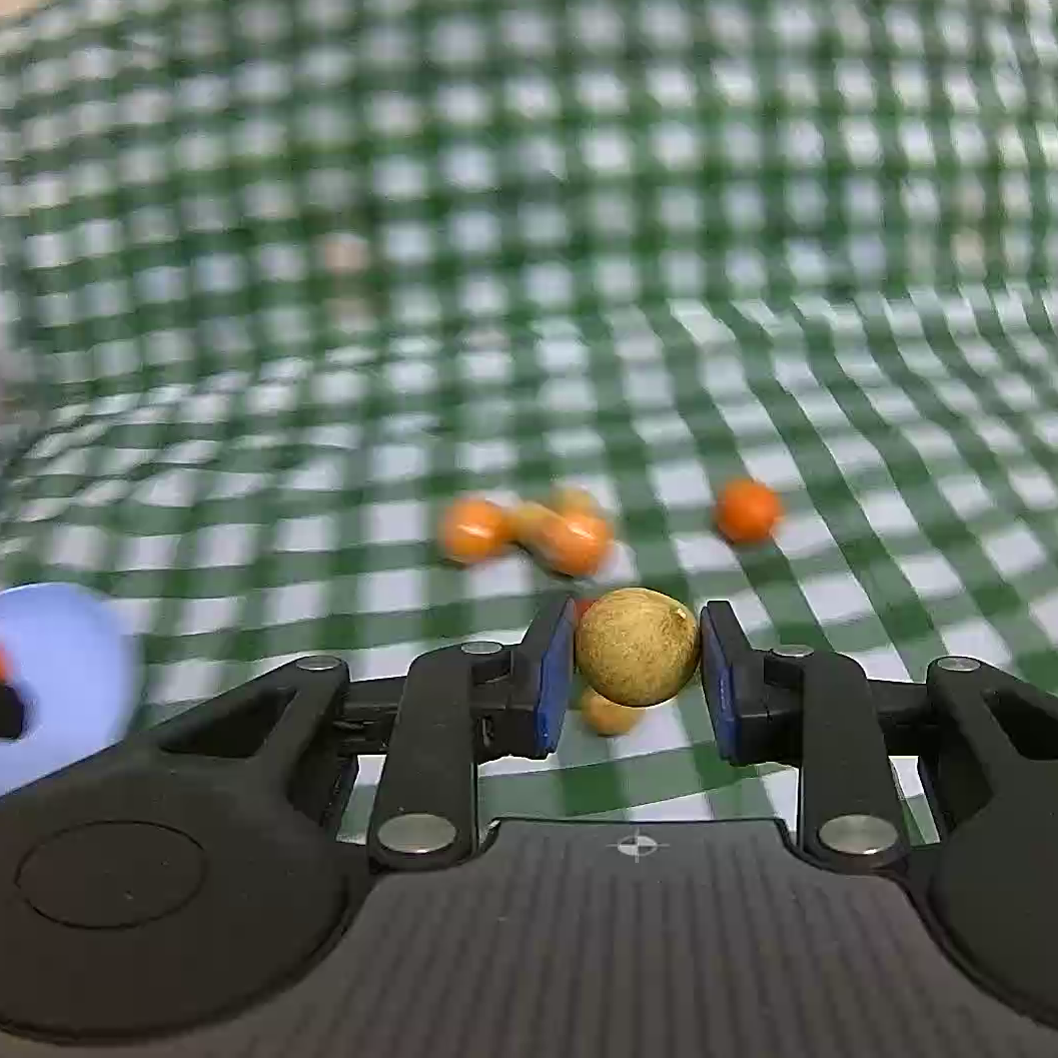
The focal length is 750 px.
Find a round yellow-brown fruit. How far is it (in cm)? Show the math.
Pixel: (635, 645)
Edge pixels: (637, 588), (637, 708)
Span in the image = 708 − 588 = 120 px
Real span ≈ 2.1 cm
Distance from the camera = focal length × real span ÷ span in the image = 750 × 2.1 ÷ 120 = 13.1 cm
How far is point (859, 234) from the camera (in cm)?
66.6
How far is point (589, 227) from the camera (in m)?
0.633
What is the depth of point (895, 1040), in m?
0.034
